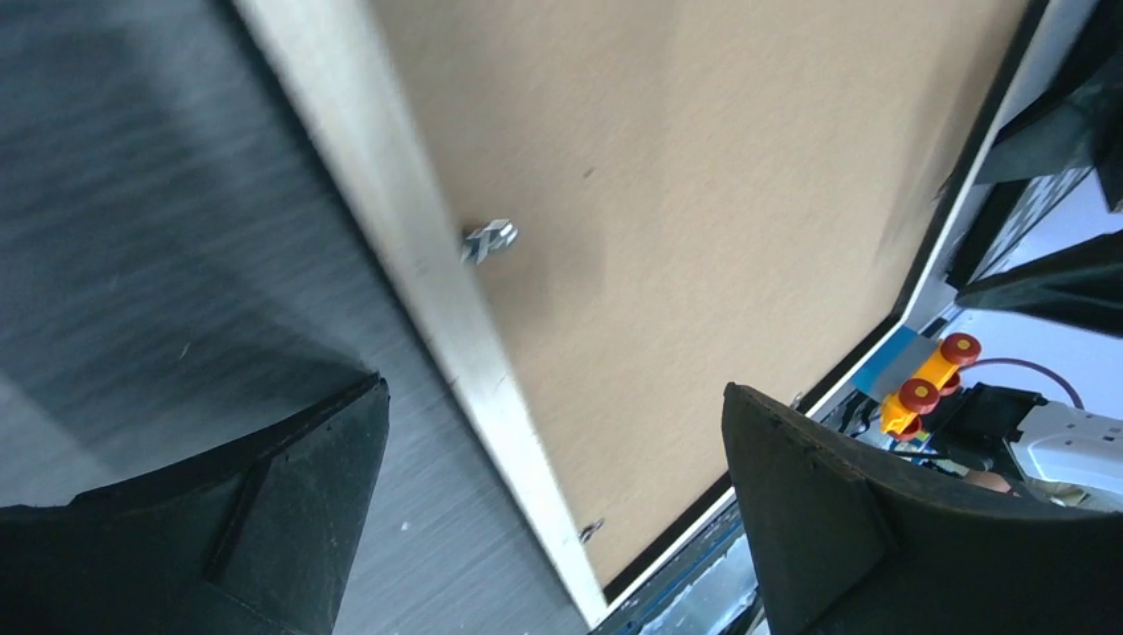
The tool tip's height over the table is 2.8 cm.
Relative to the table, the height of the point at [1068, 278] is 8.7 cm.
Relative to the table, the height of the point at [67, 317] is 0.0 cm.
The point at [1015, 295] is 7.4 cm above the table.
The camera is 10.5 cm above the table.
